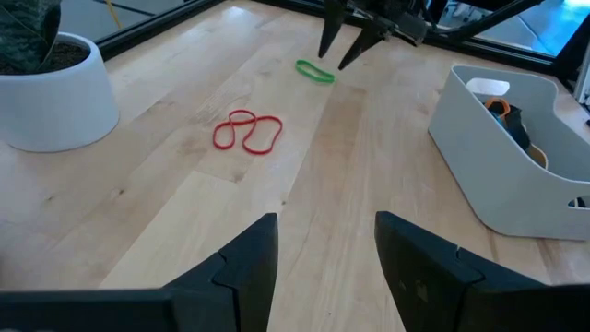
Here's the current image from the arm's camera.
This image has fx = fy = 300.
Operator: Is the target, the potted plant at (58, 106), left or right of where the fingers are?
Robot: left
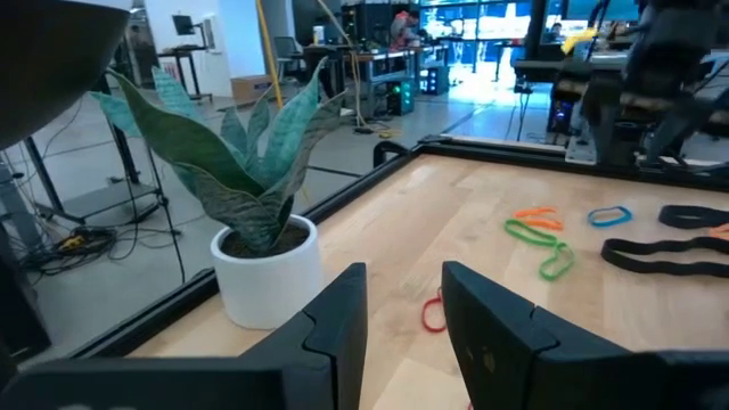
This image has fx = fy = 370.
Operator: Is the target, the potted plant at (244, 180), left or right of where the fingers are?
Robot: left
